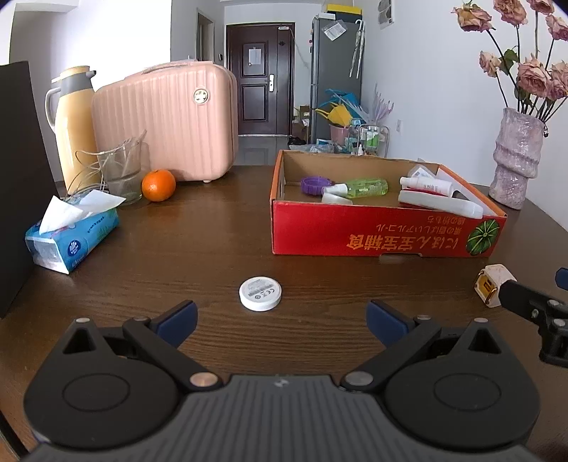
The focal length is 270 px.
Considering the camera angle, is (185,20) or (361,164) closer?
(361,164)

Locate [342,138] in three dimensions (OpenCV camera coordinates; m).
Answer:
(0.586, -0.965, 2.438)

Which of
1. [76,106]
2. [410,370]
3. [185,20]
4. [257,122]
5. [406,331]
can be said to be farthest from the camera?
[257,122]

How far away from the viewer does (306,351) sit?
0.205 m

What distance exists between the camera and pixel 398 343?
0.076 m

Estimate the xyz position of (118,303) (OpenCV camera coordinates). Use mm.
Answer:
(-175, 71, 238)

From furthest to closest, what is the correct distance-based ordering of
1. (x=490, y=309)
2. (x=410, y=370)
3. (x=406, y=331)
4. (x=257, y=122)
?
(x=257, y=122), (x=490, y=309), (x=406, y=331), (x=410, y=370)

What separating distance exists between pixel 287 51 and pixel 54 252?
473.2cm

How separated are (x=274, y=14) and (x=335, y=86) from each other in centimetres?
230.7

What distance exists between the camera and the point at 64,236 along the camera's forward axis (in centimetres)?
25.6

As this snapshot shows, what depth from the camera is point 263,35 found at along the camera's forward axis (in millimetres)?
3571

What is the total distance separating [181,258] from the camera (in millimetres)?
309

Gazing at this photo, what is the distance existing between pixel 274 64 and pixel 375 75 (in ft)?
8.233

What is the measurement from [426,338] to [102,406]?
9.7cm

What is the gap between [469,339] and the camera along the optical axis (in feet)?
0.228

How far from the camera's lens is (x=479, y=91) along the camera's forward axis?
2.496ft

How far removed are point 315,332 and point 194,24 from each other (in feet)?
11.898

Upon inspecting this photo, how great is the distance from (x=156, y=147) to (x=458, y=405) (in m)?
0.548

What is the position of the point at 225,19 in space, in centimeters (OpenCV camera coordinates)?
(-97.7, -374.6, 336.0)

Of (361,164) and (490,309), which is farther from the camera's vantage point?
(361,164)

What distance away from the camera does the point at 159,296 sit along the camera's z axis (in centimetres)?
25.2

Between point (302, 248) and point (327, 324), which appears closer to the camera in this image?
point (327, 324)

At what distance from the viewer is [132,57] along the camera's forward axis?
195.8 cm
